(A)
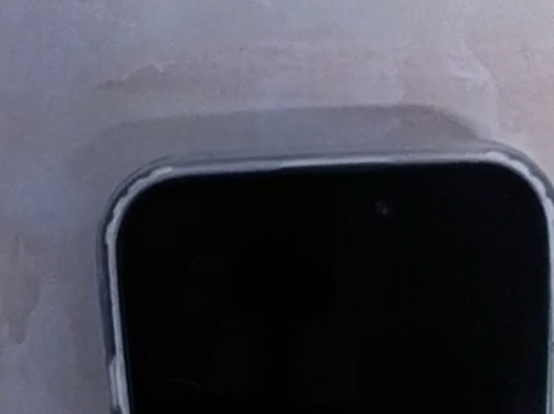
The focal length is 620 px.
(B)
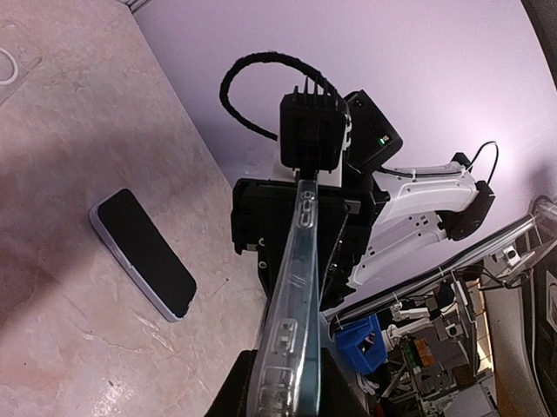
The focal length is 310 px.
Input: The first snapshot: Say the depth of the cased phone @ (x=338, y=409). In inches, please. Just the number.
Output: 3.8
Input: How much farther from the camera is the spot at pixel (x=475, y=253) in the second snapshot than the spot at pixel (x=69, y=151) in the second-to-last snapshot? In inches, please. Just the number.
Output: 24.3
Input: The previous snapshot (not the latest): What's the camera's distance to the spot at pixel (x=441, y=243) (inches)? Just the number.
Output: 3.8
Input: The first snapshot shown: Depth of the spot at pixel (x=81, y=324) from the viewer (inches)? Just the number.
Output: 4.2
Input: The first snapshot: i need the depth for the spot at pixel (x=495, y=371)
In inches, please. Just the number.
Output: 3.8
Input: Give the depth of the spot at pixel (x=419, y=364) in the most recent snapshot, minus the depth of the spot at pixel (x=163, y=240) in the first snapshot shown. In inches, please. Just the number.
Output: 128.7
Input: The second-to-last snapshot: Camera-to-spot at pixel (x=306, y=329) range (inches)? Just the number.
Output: 3.8
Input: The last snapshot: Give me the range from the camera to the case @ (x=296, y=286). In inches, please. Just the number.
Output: 3.9
